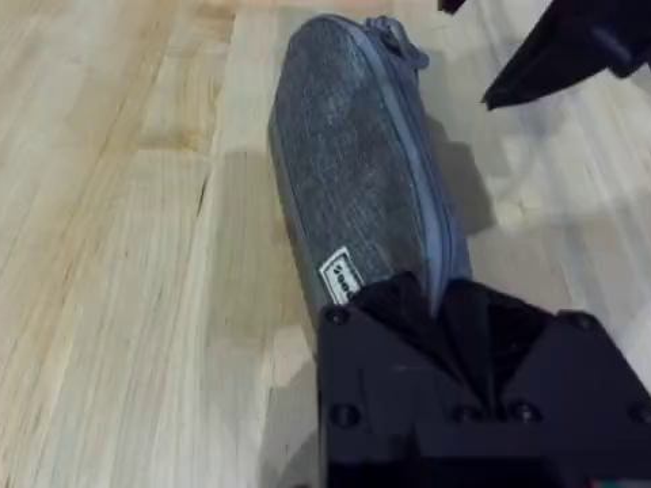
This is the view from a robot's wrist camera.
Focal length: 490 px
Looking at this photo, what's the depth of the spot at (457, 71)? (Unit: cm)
41.4 centimeters

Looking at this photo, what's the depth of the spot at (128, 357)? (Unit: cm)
23.6 centimeters

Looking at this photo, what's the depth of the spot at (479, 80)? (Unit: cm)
41.2 centimeters

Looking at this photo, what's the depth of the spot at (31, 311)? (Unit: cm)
24.0 centimeters

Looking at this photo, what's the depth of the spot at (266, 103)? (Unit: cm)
35.3 centimeters

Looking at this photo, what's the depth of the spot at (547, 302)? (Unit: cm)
29.8 centimeters

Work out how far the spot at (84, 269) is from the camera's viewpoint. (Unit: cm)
25.7 centimeters

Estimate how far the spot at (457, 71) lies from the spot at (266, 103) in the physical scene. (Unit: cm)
16.9 centimeters

